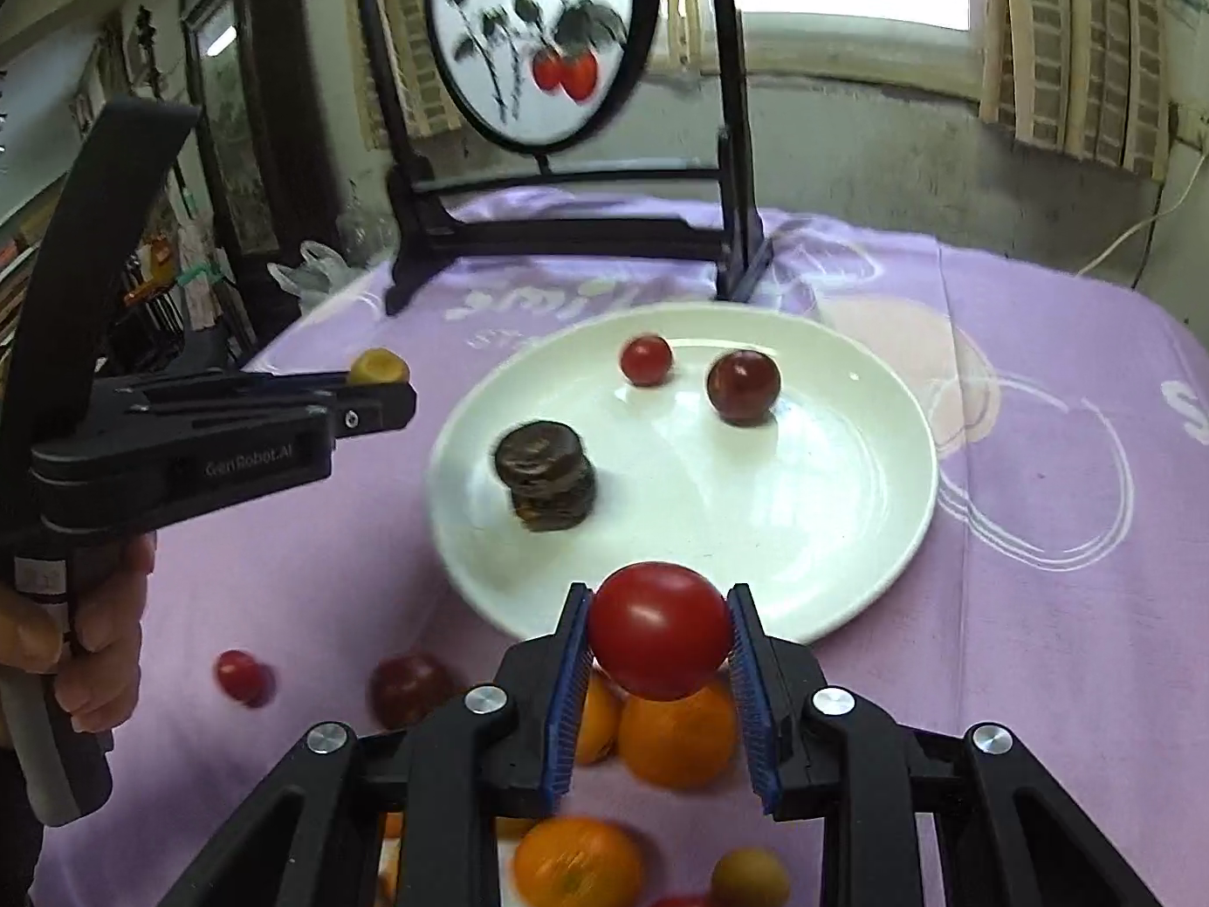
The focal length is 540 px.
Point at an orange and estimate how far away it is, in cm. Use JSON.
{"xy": [578, 871], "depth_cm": 13.0}
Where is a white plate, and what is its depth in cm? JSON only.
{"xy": [811, 505], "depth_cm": 25.4}
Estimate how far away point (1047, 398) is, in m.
0.281
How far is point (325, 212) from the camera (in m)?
1.250
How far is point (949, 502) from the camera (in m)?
0.241
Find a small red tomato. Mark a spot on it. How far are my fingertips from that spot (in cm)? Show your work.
Where the fingertips would meet: at (665, 611), depth: about 12.9 cm
Small red tomato: at (656, 623), depth: about 10.2 cm
Forward = object depth - fingertip depth = 10.2 - 12.9 = -2.7 cm
Right of the fingertips: about -0.2 cm
Down from the fingertips: about -0.5 cm
Total distance = sqrt(forward^2 + right^2 + down^2) = sqrt((-2.7)^2 + (-0.2)^2 + (-0.5)^2) = 2.8 cm
